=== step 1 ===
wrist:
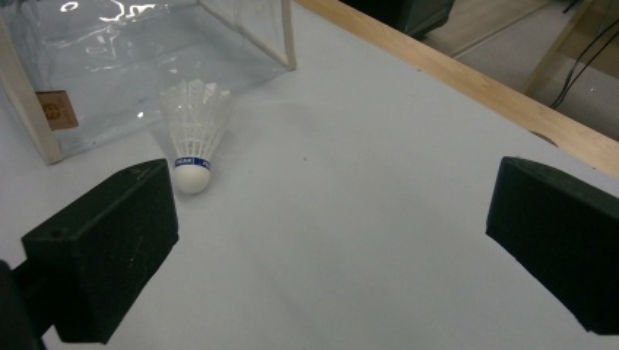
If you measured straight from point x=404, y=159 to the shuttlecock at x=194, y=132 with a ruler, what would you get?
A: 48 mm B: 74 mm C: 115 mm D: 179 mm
D
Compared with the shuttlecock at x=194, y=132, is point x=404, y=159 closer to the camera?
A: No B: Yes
A
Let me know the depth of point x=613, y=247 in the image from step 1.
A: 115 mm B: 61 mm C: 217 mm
B
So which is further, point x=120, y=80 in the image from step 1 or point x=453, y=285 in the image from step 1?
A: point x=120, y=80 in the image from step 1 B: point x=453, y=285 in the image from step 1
A
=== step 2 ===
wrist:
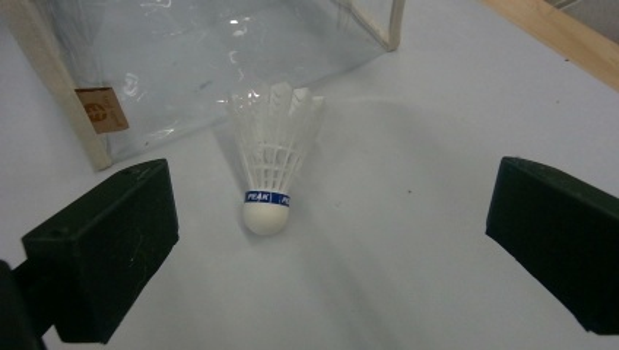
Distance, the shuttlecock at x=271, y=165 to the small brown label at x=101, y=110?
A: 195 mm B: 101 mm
B
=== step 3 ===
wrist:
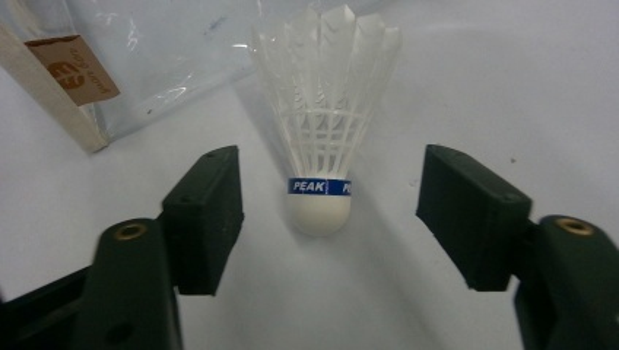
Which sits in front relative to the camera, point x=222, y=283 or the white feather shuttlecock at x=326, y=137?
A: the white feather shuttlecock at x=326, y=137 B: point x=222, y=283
A
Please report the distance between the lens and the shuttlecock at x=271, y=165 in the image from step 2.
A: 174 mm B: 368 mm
A
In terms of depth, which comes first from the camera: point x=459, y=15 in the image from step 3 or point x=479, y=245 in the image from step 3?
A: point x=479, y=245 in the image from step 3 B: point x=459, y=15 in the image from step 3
A
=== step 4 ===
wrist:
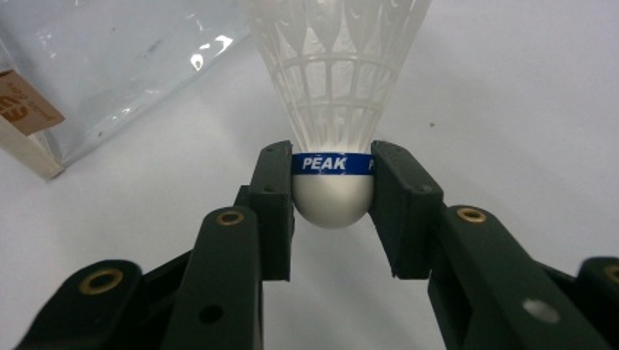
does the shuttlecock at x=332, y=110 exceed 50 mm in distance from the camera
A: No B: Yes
B
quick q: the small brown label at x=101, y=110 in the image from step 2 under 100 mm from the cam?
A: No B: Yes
A
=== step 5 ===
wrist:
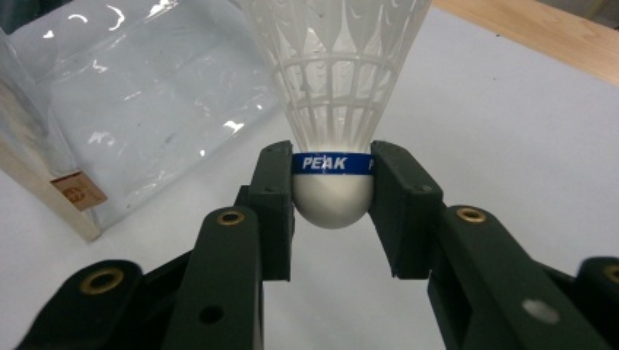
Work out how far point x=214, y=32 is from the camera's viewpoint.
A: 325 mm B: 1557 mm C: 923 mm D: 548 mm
A
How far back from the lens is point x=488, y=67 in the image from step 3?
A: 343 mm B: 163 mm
B
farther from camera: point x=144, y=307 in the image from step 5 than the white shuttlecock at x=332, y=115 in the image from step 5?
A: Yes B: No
B
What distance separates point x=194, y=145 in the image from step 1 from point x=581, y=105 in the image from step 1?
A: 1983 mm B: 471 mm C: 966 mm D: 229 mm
A
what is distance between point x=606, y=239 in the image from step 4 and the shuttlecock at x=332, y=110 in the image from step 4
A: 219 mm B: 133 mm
B
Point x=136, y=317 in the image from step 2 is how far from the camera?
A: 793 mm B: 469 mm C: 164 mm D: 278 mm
C
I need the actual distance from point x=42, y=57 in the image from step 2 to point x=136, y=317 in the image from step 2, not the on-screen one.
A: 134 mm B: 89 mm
A
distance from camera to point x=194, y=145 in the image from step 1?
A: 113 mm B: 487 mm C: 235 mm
C
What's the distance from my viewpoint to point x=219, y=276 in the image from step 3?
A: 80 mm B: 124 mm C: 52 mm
A
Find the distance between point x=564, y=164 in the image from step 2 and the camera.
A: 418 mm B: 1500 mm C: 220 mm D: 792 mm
C
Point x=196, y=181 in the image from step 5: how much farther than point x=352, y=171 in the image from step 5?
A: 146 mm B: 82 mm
A
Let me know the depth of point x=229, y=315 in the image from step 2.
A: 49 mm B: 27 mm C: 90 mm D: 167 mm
D
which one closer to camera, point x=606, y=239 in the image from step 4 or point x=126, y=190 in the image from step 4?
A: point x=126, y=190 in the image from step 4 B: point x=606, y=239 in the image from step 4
B
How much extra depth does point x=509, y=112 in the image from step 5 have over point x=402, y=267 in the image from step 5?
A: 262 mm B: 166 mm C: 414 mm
B
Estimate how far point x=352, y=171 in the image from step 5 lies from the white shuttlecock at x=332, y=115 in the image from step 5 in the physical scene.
18 mm.
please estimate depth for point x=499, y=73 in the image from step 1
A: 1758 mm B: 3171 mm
A
